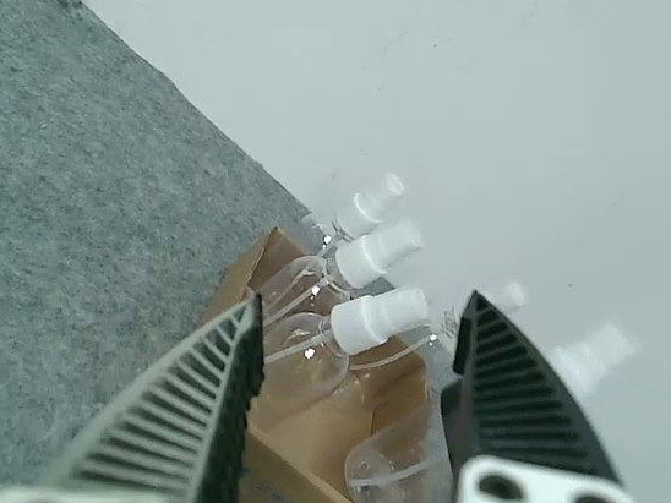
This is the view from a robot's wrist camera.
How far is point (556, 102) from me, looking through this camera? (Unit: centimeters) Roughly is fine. 44
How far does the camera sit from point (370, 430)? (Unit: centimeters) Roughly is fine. 35
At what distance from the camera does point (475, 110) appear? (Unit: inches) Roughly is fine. 18
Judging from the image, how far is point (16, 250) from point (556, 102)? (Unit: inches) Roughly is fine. 15
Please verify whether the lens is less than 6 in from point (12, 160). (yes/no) no
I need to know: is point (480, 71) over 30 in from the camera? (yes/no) no
